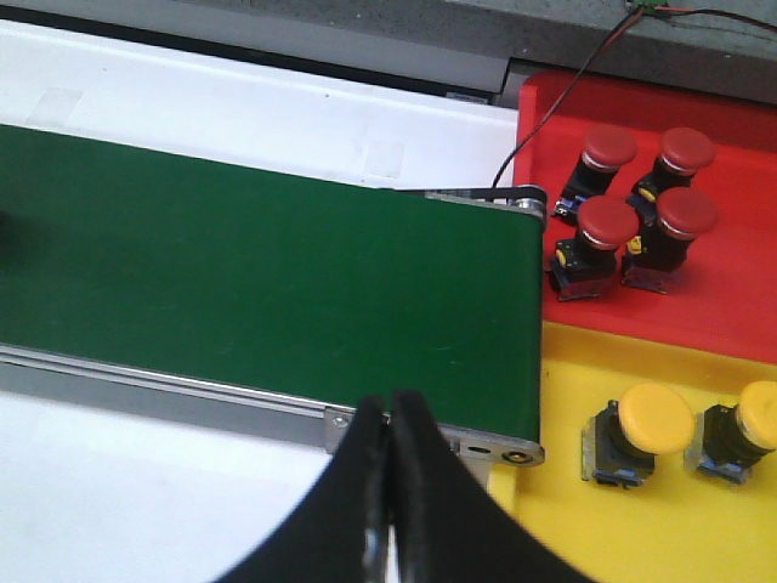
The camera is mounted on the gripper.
> Should a centred tool travel away from or towards the left side of the frame to grab the yellow tray seen at (x=686, y=527)?
a) towards
b) away from
b
> Is the claim 'the red button seen at (x=608, y=219) is not on the right side of the photo' correct?
a) no
b) yes
a
